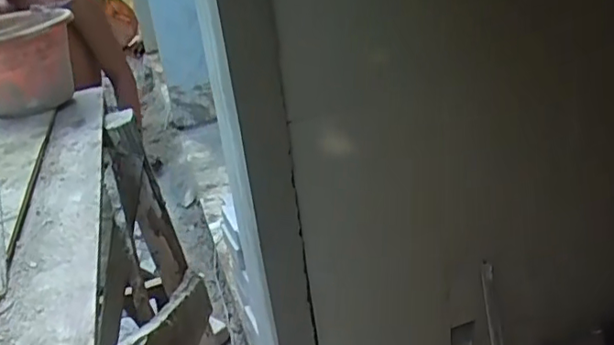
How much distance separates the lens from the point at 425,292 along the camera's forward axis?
1.601 m

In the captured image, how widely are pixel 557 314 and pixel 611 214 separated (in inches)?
14.17

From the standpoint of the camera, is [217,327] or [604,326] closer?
[604,326]

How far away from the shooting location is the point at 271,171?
1283 mm

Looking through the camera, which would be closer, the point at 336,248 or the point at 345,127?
the point at 345,127

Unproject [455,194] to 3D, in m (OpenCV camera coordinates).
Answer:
(0.336, 0.051, 1.309)

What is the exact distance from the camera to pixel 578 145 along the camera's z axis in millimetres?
1251

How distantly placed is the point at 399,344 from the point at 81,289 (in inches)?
49.67

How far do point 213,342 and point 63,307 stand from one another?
0.864 metres

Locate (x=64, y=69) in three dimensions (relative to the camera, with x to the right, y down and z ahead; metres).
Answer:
(-0.479, -0.204, 1.142)

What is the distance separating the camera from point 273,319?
1.497 m

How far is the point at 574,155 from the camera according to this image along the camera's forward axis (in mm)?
1277

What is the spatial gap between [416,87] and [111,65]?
1.262 metres

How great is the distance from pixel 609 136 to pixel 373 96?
0.644 metres

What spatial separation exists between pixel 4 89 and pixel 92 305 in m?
0.661

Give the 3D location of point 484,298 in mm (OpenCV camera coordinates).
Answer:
(496, 352, 1613)

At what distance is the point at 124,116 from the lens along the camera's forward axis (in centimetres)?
113.1

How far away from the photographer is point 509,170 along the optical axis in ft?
4.152

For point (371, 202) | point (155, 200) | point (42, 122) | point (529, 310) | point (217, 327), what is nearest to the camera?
point (42, 122)

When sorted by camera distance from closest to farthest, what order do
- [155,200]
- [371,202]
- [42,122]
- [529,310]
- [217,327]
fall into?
1. [42,122]
2. [155,200]
3. [371,202]
4. [529,310]
5. [217,327]

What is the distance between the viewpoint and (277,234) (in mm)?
1353

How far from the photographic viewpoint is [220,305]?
2585 millimetres
